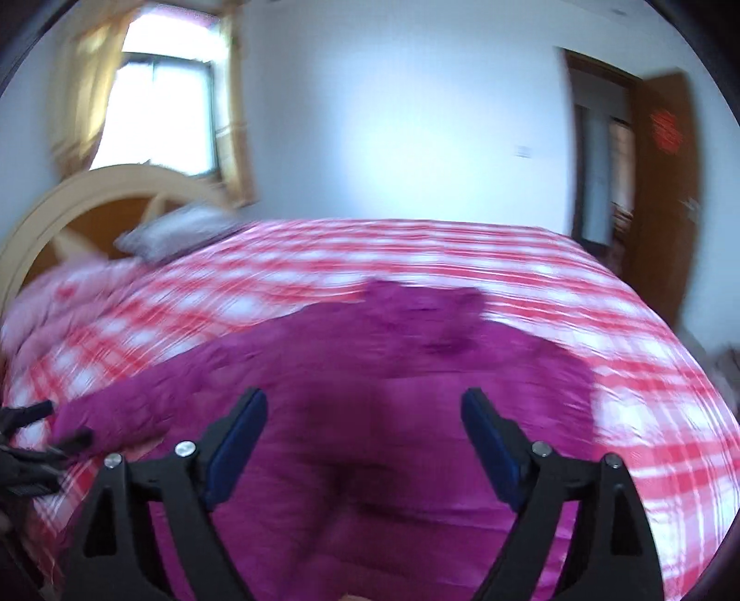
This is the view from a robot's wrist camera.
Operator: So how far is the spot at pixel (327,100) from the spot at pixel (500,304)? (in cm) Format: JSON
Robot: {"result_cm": 215}
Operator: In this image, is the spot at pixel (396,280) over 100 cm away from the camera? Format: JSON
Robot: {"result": false}
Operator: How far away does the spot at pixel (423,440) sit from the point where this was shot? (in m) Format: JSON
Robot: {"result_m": 0.21}
